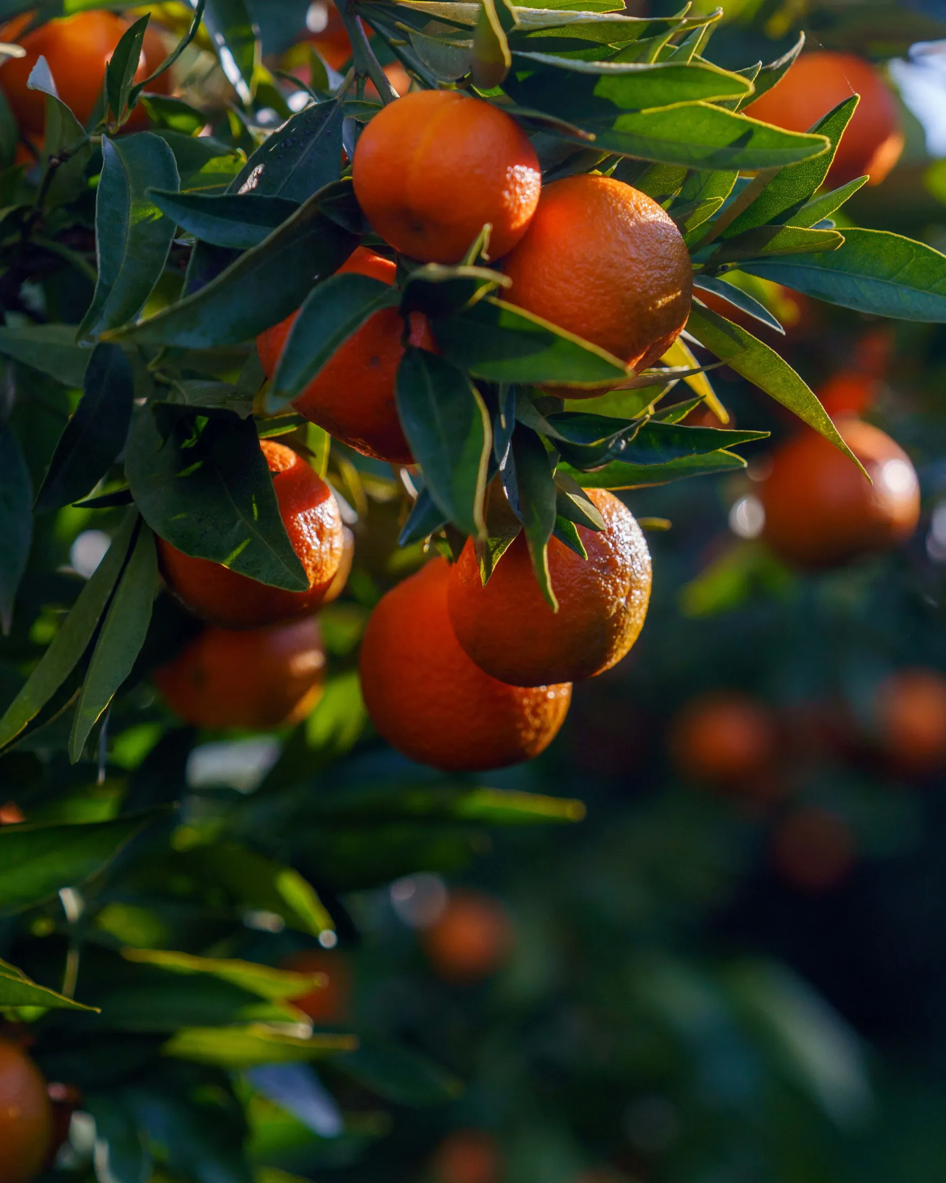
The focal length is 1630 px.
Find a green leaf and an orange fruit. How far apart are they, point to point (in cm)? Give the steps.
Green leaf: at (257, 283), depth: about 46.9 cm
Orange fruit: at (358, 371), depth: about 49.3 cm
Gap across the image: about 3.5 cm
Depth gap = 49.3 - 46.9 = 2.4 cm
Distance = sqrt(gap across the image^2 + depth gap^2) = sqrt(3.5^2 + 2.4^2) = 4.2 cm
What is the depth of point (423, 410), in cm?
45.7
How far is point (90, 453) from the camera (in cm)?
57.9
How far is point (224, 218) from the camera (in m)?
0.486
